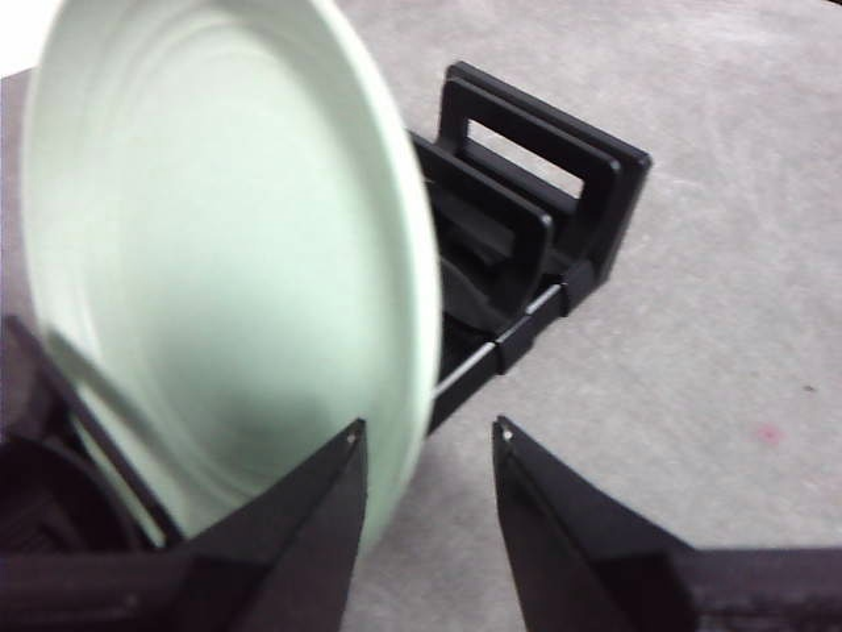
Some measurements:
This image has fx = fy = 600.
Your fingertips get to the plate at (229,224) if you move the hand 6 cm to the left, 3 cm up and 7 cm forward.
